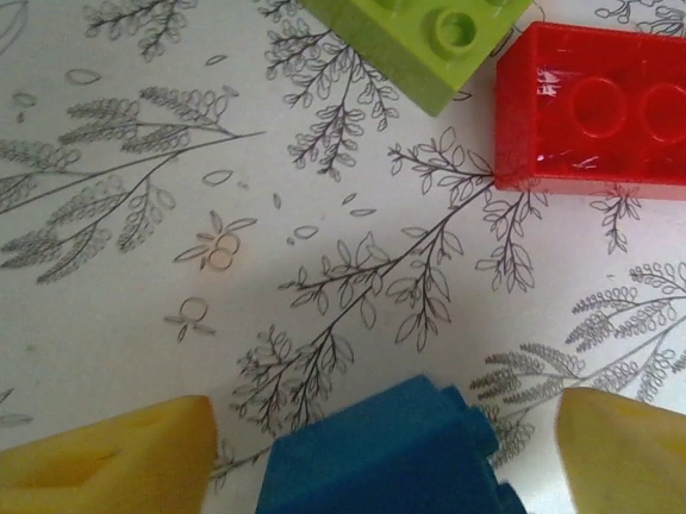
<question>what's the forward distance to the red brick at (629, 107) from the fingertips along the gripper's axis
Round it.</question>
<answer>3 cm</answer>
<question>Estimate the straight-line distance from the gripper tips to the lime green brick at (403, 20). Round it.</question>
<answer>8 cm</answer>
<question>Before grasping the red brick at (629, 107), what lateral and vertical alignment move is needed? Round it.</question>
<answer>right: 5 cm; up: 6 cm</answer>
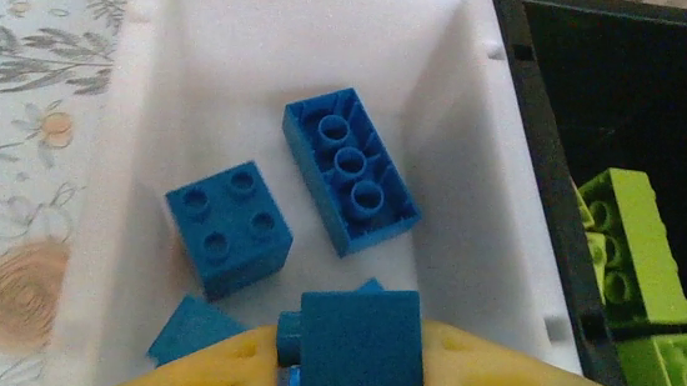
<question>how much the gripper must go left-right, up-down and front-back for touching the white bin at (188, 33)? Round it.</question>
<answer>left: 6 cm; up: 4 cm; forward: 11 cm</answer>
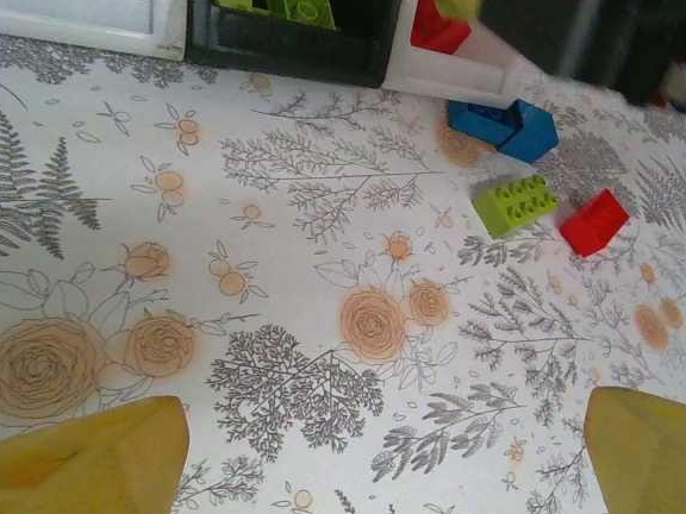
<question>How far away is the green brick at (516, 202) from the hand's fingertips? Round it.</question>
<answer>26 cm</answer>
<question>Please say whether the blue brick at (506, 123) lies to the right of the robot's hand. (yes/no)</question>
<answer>yes</answer>
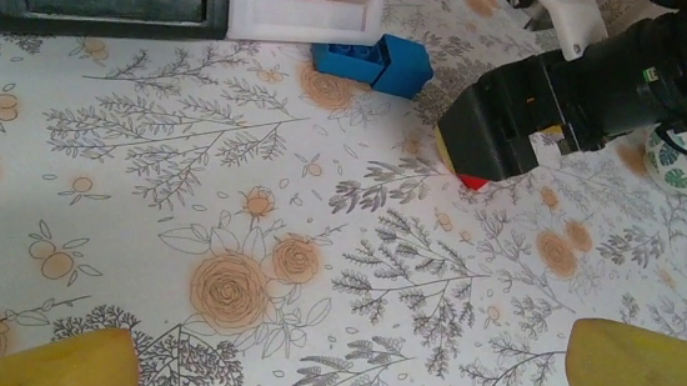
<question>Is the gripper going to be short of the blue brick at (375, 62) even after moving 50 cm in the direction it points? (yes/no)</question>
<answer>no</answer>
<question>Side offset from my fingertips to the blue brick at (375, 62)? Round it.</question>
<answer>right: 2 cm</answer>
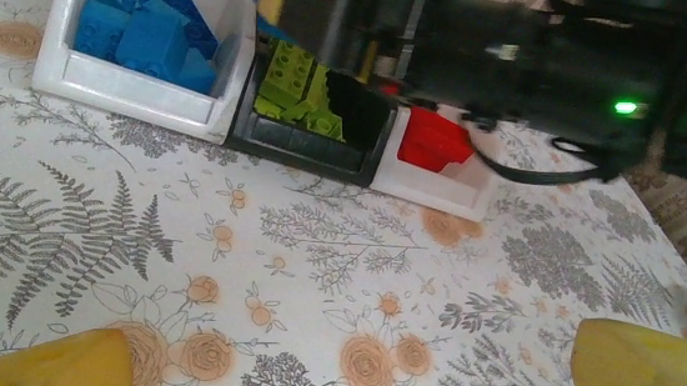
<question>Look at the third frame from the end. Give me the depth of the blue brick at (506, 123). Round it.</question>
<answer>36 cm</answer>
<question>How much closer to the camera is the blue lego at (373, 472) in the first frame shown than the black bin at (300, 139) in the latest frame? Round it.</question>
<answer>29 cm</answer>
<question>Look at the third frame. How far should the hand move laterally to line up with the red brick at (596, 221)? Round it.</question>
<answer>right: 17 cm</answer>
